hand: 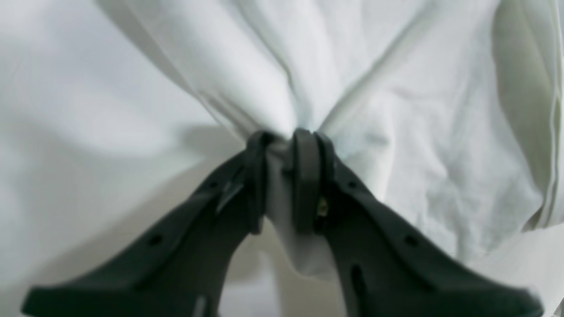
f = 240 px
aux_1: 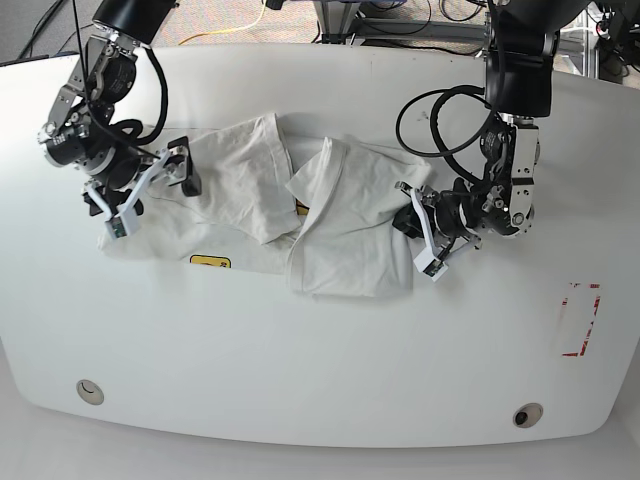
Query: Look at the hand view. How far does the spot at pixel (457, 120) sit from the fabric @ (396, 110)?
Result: 3.8cm.
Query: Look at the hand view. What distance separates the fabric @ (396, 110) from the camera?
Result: 12.1cm.
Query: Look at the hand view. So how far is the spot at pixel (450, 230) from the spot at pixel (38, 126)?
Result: 19.7cm.
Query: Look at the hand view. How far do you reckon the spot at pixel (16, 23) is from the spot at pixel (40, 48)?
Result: 1.0cm.
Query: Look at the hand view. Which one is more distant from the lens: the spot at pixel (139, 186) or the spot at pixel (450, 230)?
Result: The spot at pixel (450, 230).
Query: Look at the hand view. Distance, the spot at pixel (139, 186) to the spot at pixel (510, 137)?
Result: 19.8cm.
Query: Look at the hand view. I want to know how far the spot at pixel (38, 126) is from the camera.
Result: 9.1cm.
